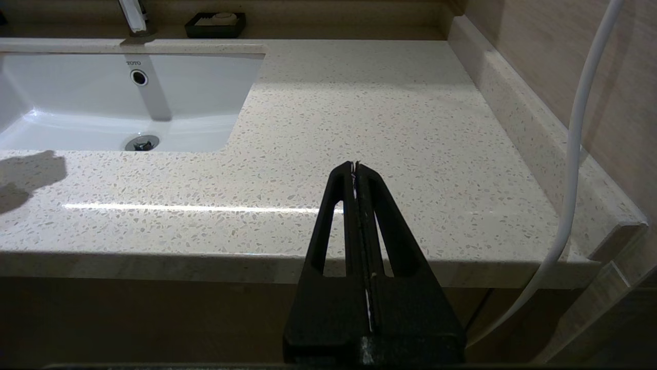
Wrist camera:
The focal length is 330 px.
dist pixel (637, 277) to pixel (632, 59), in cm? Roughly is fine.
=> Approx. 14 centimetres.
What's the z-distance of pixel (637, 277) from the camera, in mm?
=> Approx. 208 millimetres.
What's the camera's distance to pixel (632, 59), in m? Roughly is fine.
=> Approx. 0.22 metres.
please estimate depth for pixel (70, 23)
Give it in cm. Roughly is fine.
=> Approx. 64 centimetres.
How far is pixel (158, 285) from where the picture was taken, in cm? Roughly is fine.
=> Approx. 29 centimetres.
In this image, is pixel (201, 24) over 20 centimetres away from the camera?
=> Yes.
